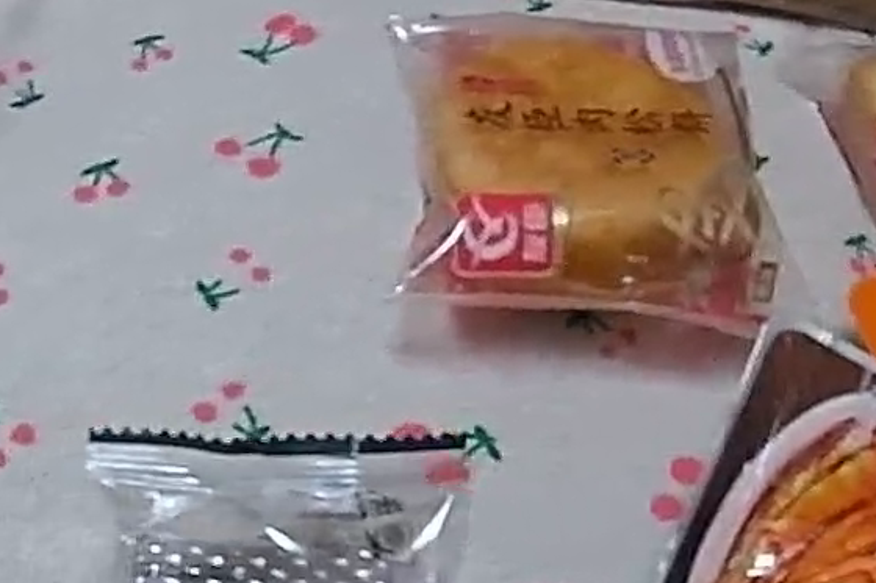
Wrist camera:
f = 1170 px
How broad is the red pastry packet at column 590, row 172? Measure in centimeters. Digits only. 5.9
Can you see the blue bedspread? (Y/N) N
